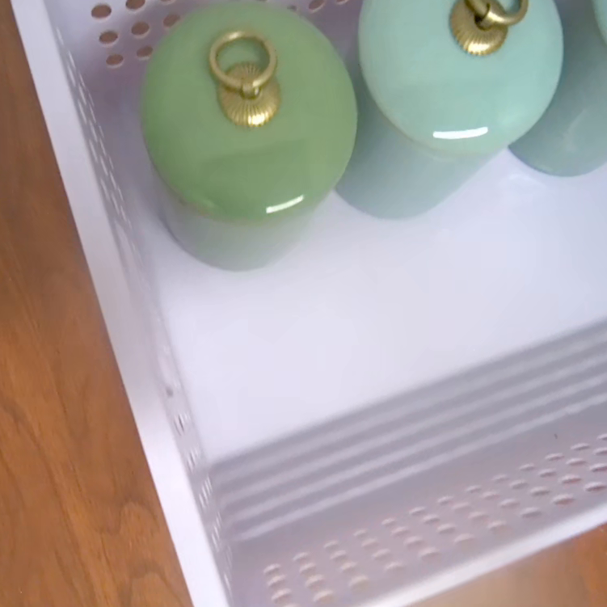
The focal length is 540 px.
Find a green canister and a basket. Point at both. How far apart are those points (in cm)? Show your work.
Green canister: pixel (250, 94), depth ≈ 18.5 cm
Basket: pixel (416, 401), depth ≈ 28.1 cm
Difference across the image ≈ 13.6 cm
Depth difference = 28.1 − 18.5 = 9.6 cm
Distance = √(difference across the image² + depth difference²) = √(13.6² + 9.6²) = 16.6 cm
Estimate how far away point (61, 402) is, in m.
0.268
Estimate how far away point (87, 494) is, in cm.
26.6
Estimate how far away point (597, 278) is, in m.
0.294
